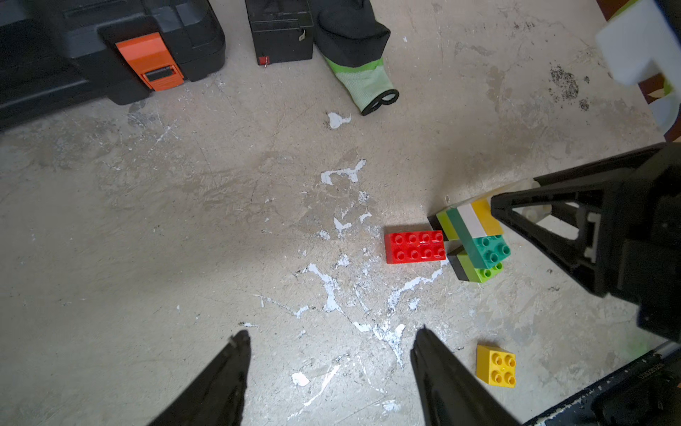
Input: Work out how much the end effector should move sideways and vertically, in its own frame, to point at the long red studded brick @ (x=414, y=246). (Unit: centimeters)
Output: right: 8.6, then down: 6.6
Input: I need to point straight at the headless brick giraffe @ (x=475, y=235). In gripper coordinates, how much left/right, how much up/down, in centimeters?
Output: right: 12.8, then down: 3.2
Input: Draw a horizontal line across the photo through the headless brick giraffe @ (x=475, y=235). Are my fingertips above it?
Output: no
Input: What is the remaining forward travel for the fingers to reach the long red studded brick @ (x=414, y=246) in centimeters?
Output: 15.7
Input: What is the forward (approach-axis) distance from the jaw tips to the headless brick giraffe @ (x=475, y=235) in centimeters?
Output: 12.4
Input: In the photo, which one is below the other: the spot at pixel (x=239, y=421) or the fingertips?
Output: the spot at pixel (x=239, y=421)
